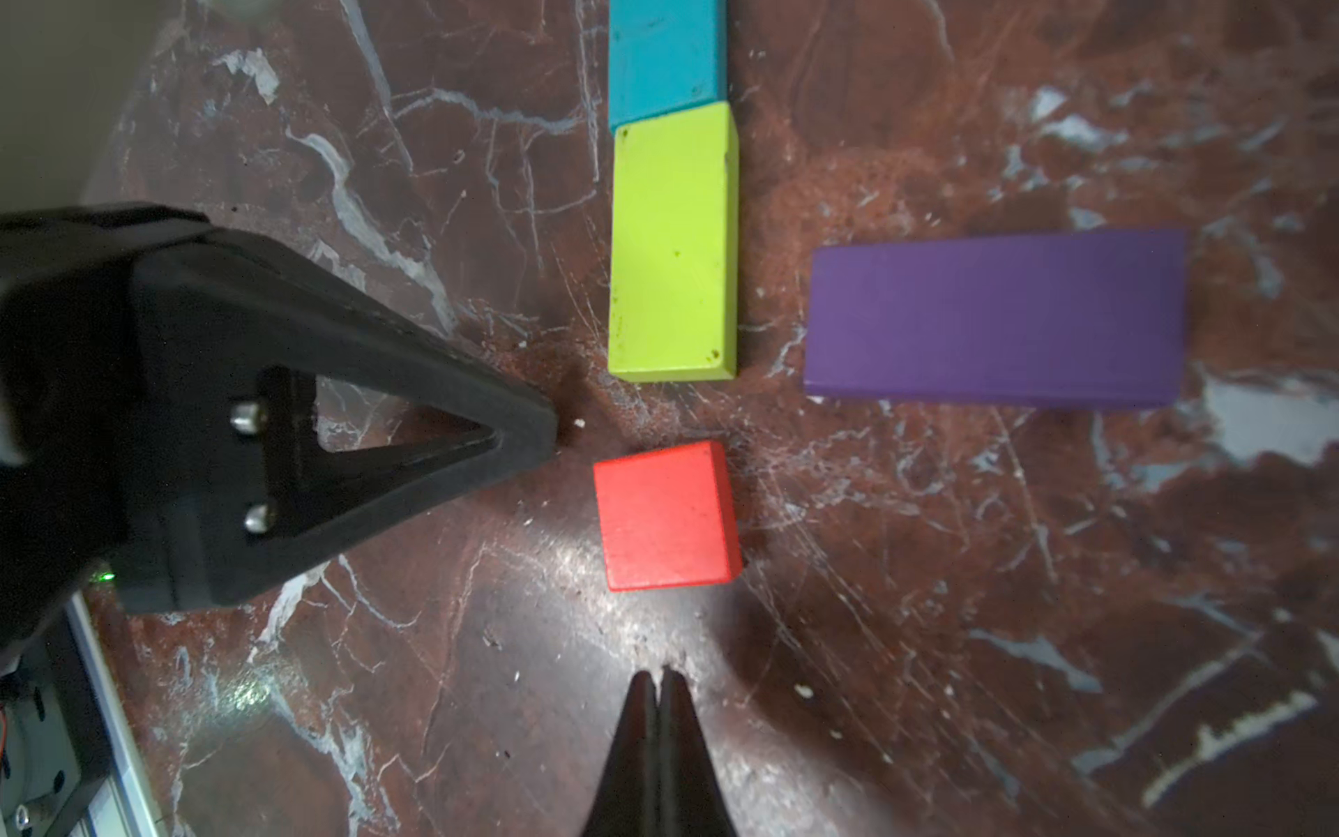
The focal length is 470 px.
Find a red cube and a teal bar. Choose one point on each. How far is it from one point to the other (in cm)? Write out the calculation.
Red cube: at (666, 517), depth ~ 10.8 cm
Teal bar: at (666, 63), depth ~ 11.7 cm
Offset in the image plane ~ 10.3 cm
Depth offset = 11.7 - 10.8 = 0.9 cm
Straight-line distance = sqrt(offset in the image plane**2 + depth offset**2) = sqrt(10.3**2 + 0.9**2) = 10.3 cm
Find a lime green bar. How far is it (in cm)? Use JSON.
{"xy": [675, 246], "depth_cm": 11.2}
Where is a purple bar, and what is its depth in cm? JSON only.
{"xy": [996, 319], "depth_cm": 8.8}
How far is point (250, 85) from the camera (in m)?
0.21
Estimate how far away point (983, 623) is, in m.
0.10
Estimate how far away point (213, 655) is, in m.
0.19
